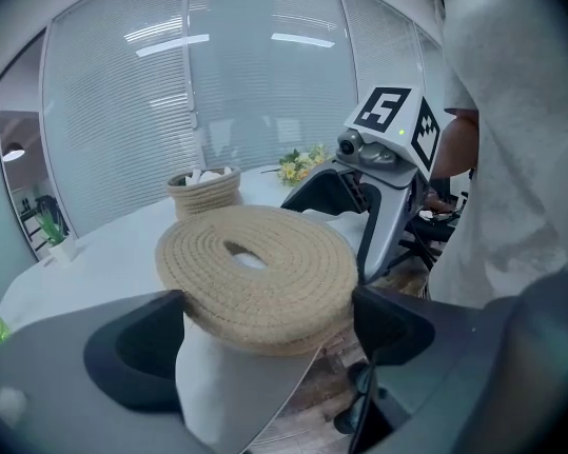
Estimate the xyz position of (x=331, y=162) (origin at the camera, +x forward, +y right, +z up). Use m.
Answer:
(0.196, 0.064, 0.084)

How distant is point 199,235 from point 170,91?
94.9 centimetres

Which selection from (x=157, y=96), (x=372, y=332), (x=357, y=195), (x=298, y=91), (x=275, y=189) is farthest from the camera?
(x=298, y=91)

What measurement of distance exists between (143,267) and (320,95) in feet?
3.845

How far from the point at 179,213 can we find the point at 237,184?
0.123 m

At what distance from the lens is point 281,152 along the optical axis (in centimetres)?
89.9

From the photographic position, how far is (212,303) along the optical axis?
0.089m

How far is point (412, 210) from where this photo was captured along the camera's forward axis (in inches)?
5.60

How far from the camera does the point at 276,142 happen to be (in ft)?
2.826

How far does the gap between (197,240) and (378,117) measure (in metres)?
0.210

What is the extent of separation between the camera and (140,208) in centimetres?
74.6

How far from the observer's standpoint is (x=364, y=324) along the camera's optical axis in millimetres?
98

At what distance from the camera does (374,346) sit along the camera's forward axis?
0.085 metres

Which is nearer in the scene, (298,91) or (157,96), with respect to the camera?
(157,96)

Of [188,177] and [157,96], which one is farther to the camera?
[157,96]

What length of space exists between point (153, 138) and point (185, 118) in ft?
0.695

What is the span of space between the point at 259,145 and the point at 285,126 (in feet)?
0.635

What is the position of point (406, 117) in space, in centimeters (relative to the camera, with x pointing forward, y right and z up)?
(9.8, 10.5, 9.0)

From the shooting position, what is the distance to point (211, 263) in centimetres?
12.2

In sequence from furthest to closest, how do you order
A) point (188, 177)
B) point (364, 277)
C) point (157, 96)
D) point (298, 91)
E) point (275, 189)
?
point (298, 91)
point (157, 96)
point (275, 189)
point (188, 177)
point (364, 277)

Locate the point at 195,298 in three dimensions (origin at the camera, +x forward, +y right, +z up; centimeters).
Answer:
(10.6, -6.6, -5.6)

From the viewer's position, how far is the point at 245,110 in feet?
2.353

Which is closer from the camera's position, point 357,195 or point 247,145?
point 357,195
